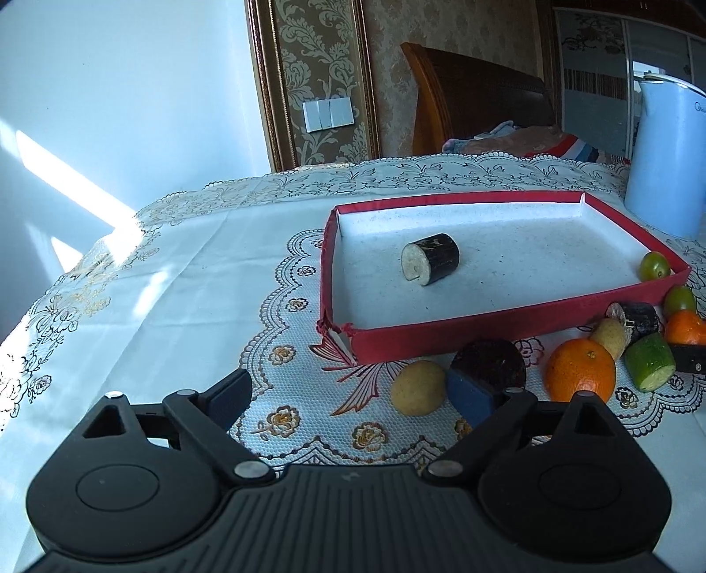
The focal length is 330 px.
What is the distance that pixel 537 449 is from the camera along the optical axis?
6.0 centimetres

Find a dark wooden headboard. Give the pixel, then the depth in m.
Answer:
(475, 109), 1.227 m

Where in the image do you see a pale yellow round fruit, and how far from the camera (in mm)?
[418, 388], 154 mm

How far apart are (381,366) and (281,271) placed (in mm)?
146

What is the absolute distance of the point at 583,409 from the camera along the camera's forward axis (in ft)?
0.249

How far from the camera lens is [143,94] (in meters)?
0.570

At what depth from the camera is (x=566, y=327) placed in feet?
0.622

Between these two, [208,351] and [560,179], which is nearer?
[208,351]

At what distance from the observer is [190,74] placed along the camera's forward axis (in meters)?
0.612

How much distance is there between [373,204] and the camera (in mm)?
327

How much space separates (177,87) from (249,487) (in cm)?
87.2

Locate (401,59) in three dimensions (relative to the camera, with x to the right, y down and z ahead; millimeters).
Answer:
(200, -889, 1016)

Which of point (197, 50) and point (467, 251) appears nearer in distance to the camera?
point (467, 251)

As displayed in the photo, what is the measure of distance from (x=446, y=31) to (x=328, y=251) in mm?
1521

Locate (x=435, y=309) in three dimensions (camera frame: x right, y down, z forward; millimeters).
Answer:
(61, 12, 229)

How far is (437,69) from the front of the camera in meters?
1.037

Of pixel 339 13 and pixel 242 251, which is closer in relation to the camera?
pixel 242 251

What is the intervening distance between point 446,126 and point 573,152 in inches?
32.50

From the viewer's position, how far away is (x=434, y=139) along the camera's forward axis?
1.120 m
